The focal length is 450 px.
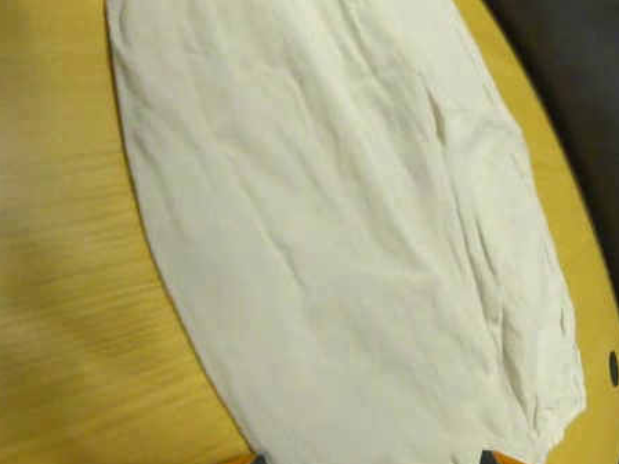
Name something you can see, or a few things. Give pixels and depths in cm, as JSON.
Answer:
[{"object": "trousers", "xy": [344, 195], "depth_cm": 19.9}]

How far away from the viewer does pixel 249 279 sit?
0.527ft

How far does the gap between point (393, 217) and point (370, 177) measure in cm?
2.5

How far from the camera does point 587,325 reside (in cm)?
43.1

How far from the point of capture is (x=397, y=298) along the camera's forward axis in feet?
0.643

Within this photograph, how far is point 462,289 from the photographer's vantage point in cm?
23.1

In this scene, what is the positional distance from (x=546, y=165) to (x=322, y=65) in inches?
16.33

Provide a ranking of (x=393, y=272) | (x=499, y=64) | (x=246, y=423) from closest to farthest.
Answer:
(x=246, y=423)
(x=393, y=272)
(x=499, y=64)

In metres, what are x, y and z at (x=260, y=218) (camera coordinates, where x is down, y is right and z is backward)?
(-0.006, -0.019, -0.171)

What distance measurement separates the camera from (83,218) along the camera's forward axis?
13.1cm

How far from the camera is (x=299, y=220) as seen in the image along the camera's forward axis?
181 millimetres

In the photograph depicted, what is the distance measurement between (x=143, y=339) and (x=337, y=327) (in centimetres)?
8.0

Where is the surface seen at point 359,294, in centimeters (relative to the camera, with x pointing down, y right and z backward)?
(3.0, 2.1, -18.5)

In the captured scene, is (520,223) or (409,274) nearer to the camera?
(409,274)

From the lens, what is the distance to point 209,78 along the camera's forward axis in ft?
0.571

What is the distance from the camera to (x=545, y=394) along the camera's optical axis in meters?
0.265

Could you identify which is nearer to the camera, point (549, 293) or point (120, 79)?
point (120, 79)

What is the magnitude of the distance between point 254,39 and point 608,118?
23.29 inches
